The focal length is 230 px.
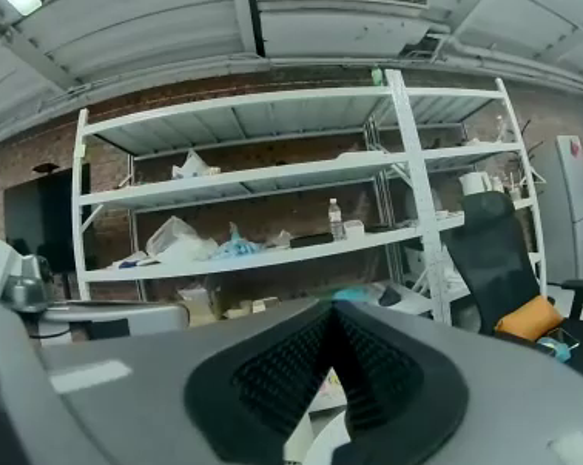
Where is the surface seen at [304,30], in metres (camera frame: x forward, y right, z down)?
(1.313, 0.039, -1.463)

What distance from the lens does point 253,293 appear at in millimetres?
1791

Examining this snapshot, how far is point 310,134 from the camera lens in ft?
5.53

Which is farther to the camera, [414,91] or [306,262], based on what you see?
[306,262]

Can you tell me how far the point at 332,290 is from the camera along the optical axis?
153.9cm

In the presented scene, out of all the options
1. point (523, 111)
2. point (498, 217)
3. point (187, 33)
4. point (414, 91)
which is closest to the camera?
point (498, 217)

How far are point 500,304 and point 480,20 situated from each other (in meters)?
2.58

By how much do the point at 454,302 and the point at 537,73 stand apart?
2.98 m

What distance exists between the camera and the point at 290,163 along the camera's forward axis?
1.75 meters

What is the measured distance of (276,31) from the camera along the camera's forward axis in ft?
4.34

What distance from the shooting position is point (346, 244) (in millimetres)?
1136

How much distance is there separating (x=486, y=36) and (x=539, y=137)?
1428mm

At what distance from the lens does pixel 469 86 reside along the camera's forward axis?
171.7cm

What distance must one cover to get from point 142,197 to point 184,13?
147.9 centimetres

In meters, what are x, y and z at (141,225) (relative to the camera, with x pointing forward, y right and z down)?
(1.780, -1.207, -0.021)

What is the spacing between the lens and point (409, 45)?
1.58 meters

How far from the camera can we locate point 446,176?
175.0 centimetres

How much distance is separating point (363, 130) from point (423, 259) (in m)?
1.11

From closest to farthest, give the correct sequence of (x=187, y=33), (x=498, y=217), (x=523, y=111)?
(x=498, y=217) → (x=187, y=33) → (x=523, y=111)

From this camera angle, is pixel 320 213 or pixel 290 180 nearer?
pixel 290 180

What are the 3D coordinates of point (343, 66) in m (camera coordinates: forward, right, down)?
(1.720, 0.423, -1.480)

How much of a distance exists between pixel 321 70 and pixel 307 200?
1204mm
